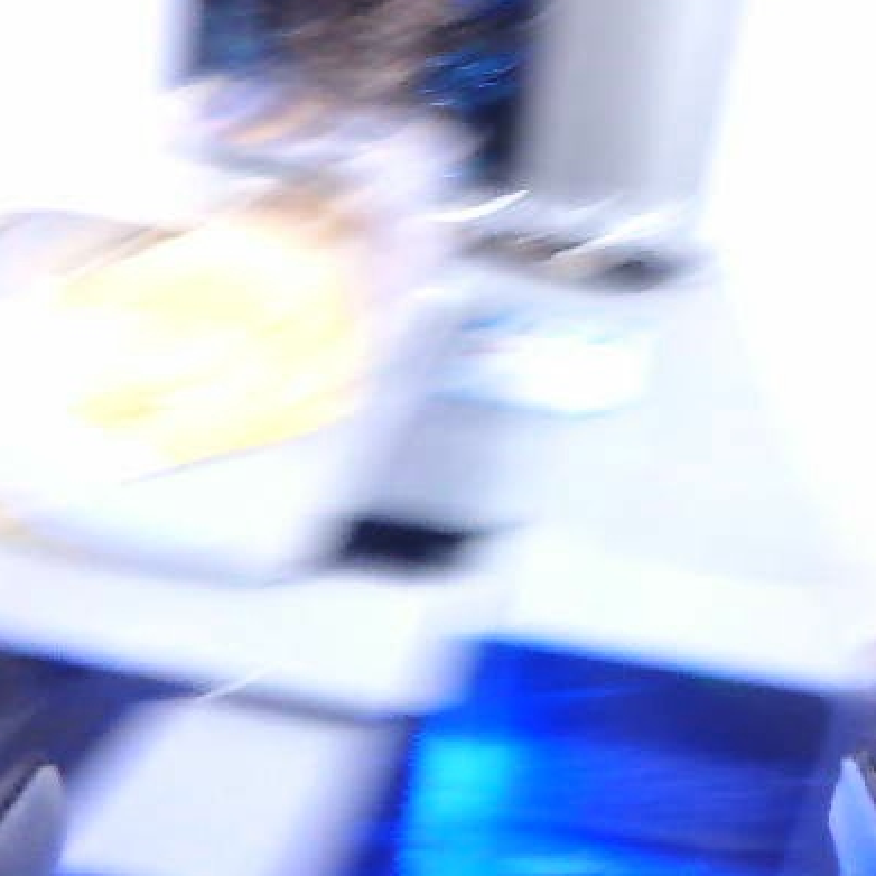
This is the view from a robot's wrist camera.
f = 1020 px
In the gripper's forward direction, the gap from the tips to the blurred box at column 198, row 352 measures 9 centimeters.
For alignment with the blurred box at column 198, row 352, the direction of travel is left.
